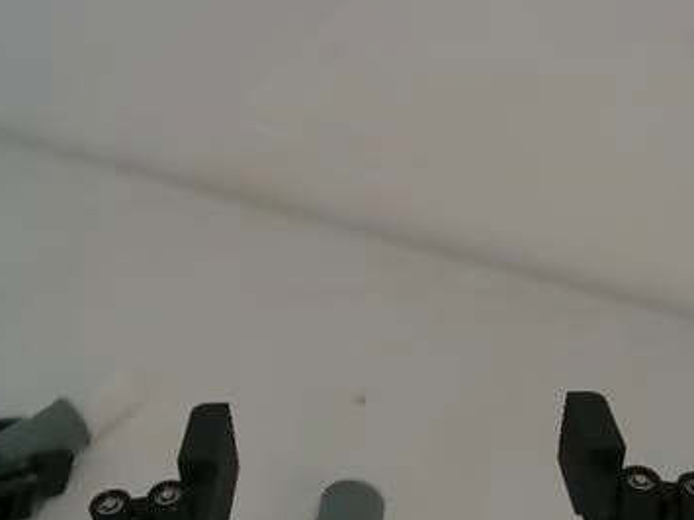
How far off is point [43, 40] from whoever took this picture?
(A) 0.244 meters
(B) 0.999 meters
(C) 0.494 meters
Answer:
C
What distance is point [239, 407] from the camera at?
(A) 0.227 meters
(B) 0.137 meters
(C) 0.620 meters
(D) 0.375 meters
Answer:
D
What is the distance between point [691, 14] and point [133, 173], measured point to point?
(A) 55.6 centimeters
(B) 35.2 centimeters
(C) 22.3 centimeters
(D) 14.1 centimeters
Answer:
B
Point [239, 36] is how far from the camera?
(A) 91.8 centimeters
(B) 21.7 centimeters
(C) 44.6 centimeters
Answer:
C
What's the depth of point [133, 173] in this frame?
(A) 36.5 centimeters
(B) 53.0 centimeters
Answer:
B
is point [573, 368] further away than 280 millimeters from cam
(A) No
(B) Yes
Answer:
B
